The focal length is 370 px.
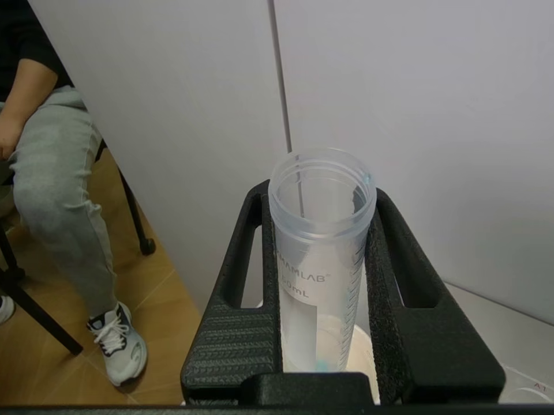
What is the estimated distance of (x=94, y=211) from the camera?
40.02 inches

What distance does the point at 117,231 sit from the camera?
167.7cm

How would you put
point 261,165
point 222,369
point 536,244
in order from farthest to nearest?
1. point 261,165
2. point 536,244
3. point 222,369

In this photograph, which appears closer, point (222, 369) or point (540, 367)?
point (222, 369)

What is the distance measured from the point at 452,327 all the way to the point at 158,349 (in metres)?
1.336

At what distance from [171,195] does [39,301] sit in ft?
3.789

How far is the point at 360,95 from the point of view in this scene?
28.9cm

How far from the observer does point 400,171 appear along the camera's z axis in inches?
12.41

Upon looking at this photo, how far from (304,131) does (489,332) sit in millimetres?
252

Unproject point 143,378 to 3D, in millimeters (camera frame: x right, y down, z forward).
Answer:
(-424, 544, 1191)

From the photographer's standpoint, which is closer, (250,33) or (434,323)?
(434,323)

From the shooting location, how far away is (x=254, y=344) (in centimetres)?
7.2

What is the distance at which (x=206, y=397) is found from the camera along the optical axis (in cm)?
6.7

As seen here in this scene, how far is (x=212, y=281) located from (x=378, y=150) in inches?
24.87

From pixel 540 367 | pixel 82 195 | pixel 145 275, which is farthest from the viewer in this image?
pixel 145 275

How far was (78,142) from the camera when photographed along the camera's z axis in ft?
3.516

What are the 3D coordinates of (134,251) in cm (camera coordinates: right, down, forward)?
(-59.6, 18.5, 157.7)

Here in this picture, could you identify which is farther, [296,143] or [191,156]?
[191,156]

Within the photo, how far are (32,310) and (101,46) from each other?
84.0cm

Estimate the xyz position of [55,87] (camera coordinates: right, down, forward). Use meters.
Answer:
(-0.668, -0.364, 1.131)

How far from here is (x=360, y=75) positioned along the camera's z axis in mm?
278

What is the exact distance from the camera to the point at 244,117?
0.392 meters

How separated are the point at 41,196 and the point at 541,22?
3.312 feet
